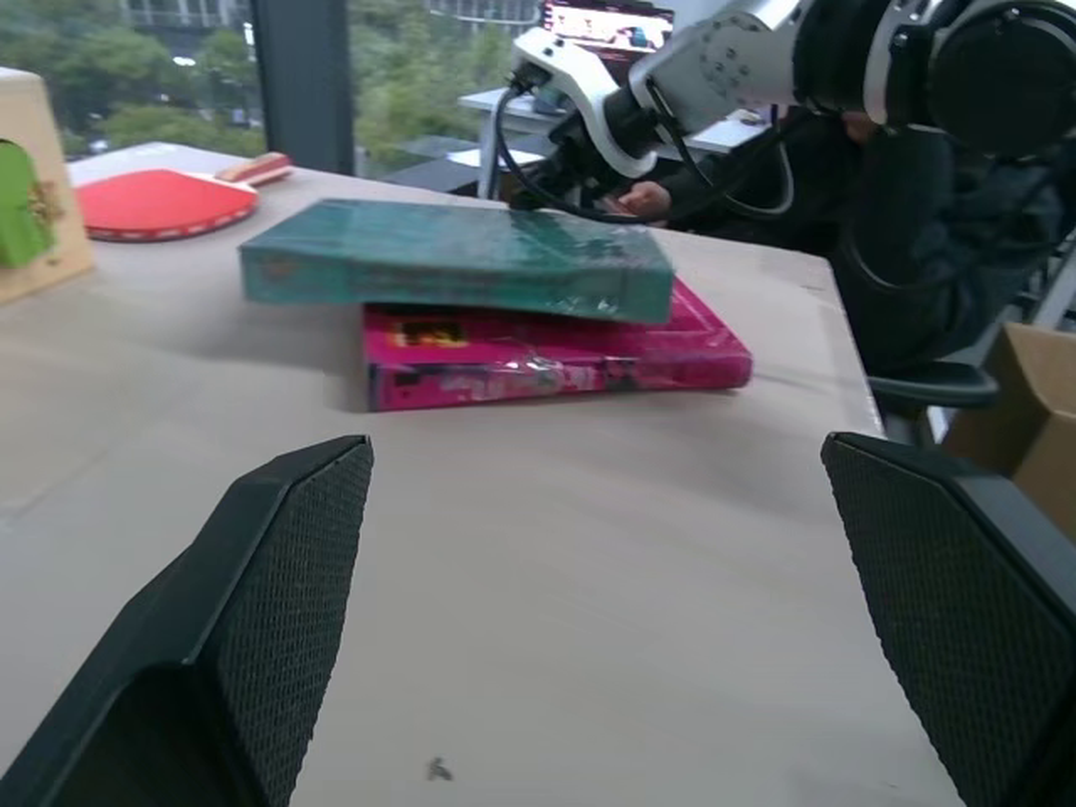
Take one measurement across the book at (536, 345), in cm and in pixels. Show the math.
Physical size ≈ 22.3 cm
Opposite edges: (366, 356), (734, 333)
Size in pixels = sqrt((734 - 366)^2 + (356 - 333)^2) = 369 px
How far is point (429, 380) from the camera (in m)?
0.352
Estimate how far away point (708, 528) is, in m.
0.301
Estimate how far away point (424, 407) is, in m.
0.361
